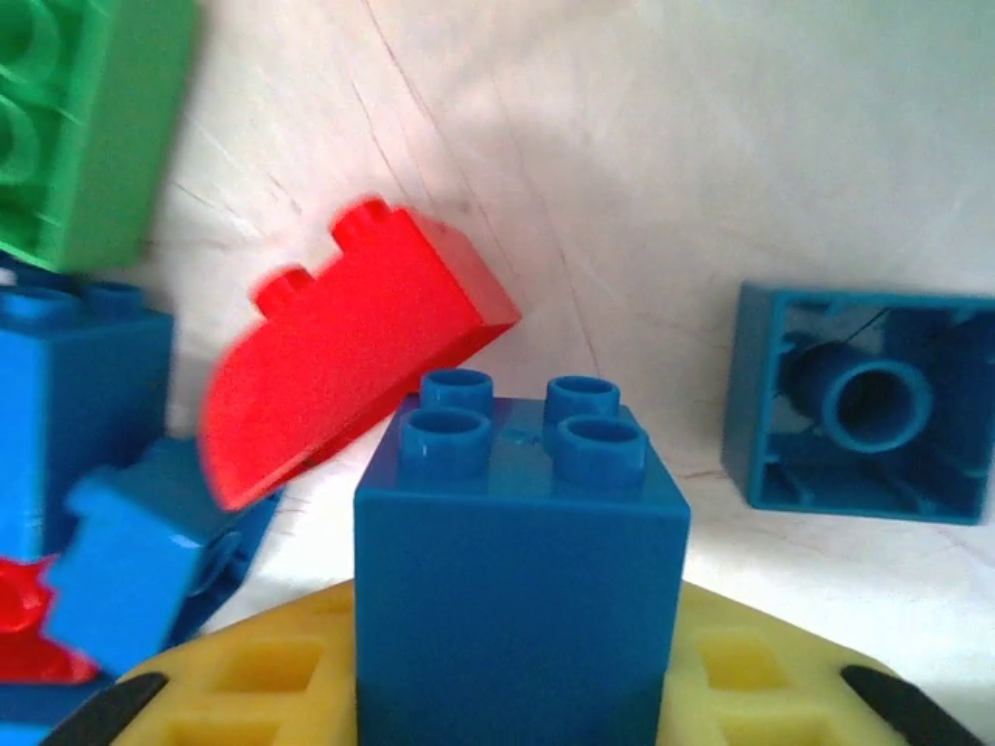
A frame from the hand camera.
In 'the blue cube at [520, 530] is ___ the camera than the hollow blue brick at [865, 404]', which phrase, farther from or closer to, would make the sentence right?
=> Closer to
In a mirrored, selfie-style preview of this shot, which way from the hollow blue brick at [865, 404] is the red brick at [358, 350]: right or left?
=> Right
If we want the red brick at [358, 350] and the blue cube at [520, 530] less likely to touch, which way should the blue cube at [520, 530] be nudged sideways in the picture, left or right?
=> Right
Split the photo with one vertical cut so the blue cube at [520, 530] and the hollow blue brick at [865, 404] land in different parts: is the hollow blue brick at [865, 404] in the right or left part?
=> Right
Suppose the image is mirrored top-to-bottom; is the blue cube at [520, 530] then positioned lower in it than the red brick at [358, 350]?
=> No
